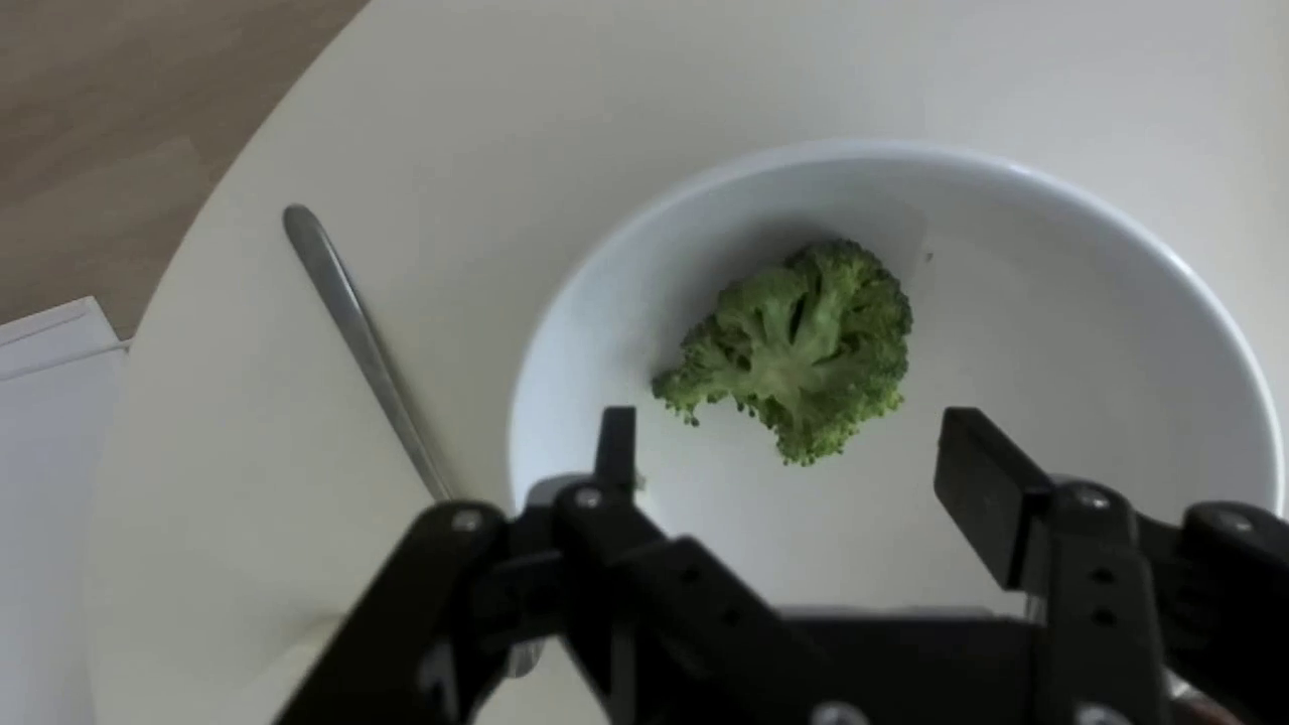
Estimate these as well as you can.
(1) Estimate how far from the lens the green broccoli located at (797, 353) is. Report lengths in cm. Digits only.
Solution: 19.2
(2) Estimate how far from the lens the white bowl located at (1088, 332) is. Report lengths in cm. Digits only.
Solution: 18.2
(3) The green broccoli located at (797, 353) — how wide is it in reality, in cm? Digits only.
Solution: 5.4
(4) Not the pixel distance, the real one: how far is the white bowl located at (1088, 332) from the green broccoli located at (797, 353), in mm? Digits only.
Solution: 70
